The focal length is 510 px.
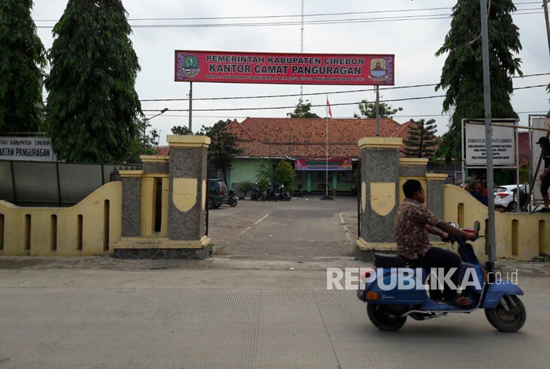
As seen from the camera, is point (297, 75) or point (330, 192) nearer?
point (297, 75)

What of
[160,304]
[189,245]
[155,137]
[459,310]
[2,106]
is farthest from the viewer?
[155,137]

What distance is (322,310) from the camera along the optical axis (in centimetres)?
694

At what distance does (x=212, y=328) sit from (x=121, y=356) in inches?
48.5

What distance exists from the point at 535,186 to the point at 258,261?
7.33m

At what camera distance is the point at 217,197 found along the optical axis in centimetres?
2911

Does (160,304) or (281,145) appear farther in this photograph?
(281,145)

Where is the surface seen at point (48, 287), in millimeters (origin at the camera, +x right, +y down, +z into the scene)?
(-3630, 1653, 8203)

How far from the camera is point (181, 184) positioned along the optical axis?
10555 millimetres

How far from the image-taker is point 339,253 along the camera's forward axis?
40.1ft

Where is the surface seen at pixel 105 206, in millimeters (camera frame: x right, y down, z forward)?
(-3565, 466, 10727)

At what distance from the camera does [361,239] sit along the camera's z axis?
36.1 feet

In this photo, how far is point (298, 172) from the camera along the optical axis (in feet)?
158

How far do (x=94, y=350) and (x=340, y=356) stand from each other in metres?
2.55

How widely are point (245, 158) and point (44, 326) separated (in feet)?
125

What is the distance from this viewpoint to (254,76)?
41.2 ft

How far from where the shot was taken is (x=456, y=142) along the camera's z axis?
72.7 feet

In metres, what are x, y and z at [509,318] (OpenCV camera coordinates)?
(2.73, 1.56, 5.97)

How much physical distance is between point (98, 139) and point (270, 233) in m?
6.85

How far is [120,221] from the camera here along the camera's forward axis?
34.9 ft

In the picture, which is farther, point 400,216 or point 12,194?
point 12,194

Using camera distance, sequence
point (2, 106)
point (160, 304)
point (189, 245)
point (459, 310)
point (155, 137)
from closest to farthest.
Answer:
point (459, 310), point (160, 304), point (189, 245), point (2, 106), point (155, 137)

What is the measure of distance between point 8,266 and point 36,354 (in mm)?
5433
